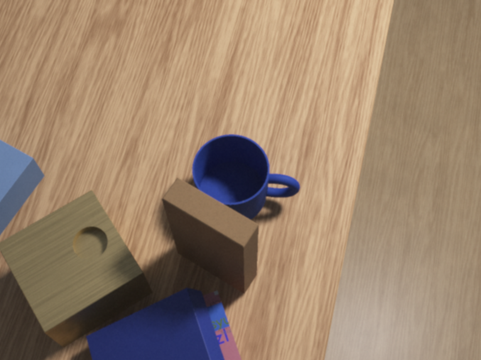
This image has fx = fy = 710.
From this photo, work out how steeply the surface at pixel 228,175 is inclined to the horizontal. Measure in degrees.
0
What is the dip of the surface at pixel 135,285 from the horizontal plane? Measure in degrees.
90
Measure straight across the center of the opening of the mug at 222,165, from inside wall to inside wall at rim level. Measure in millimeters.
70
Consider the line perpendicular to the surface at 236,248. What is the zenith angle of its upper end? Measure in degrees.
90
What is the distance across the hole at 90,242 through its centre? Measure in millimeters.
31
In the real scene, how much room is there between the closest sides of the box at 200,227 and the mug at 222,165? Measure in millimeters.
24
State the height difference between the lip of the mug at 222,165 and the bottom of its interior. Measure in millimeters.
55
